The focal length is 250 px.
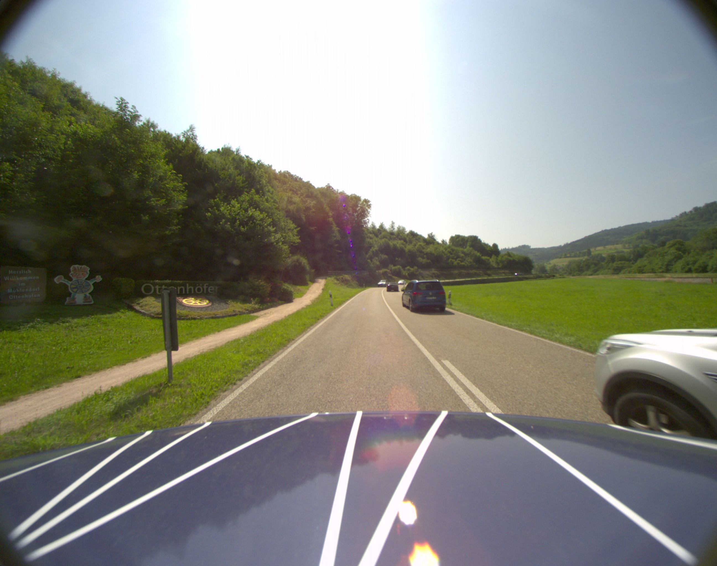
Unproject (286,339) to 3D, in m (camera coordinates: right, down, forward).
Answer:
(-2.19, 1.62, 7.57)

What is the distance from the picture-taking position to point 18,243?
10.1 meters

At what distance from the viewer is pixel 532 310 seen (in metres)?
16.3

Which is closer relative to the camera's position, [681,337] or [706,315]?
[681,337]

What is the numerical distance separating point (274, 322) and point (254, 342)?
4.27m

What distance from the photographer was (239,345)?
7.08m

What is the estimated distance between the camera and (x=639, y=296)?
22306 millimetres

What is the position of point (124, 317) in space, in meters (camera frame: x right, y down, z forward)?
(-10.04, 1.36, 10.71)

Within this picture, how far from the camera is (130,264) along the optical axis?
18614 millimetres

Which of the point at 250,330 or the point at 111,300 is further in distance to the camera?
the point at 111,300

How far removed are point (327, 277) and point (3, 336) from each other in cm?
3745

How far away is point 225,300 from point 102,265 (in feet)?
31.4

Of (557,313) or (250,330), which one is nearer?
(250,330)

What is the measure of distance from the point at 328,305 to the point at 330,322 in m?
5.97

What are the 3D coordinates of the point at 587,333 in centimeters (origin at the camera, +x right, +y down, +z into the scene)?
(847, 177, 937)

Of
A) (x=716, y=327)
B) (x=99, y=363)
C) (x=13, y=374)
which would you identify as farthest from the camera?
(x=716, y=327)

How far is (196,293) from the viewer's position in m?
15.2

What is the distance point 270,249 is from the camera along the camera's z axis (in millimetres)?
20618

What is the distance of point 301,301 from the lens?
21542 millimetres

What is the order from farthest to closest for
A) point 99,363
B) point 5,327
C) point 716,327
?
point 716,327 → point 5,327 → point 99,363

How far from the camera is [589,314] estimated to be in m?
14.1

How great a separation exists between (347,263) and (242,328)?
6544 centimetres

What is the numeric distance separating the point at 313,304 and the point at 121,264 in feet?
46.6
